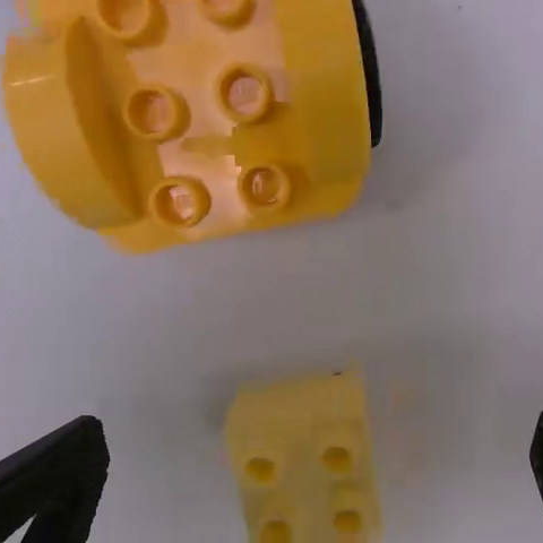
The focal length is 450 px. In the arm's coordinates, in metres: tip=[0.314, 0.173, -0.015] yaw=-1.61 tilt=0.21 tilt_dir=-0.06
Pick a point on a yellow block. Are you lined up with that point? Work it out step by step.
Yellow block: at (296, 434)
Spot straight below the gripper: (317, 438)
Offset right in the picture ≈ -0.004 m
Offset up in the picture ≈ 0.001 m
Picture right, in the arm's axes = (cos(yaw), sin(yaw)) = (cos(-1.61), sin(-1.61)) = (-0.039, -0.999)
Picture up, in the arm's axes = (-sin(yaw), cos(yaw)) = (0.999, -0.039)
Move = offset right × picture right + offset up × picture up = -0.004 × (-0.039, -0.999) + 0.001 × (0.999, -0.039) = (0.001, 0.004) m
Goal = tip + move = (0.314, 0.173) + (0.001, 0.004) = (0.315, 0.177) m
Length of the move = √(0.001² + 0.004²) = 0.004 m
Lined up (within 0.02 m)? 0.004 < 0.02, so yes
